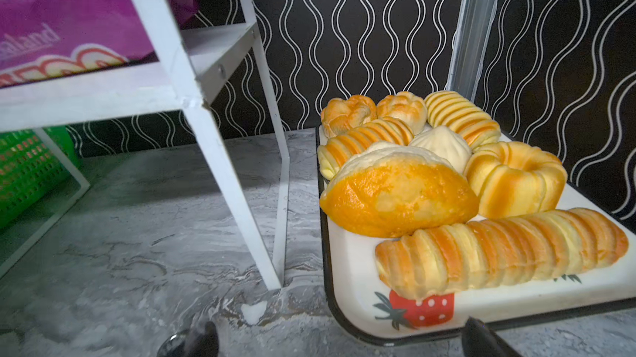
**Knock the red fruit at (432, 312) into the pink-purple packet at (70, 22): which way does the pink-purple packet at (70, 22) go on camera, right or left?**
left

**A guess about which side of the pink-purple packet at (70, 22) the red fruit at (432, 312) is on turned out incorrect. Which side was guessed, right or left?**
left

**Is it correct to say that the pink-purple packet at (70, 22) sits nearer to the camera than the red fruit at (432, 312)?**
yes

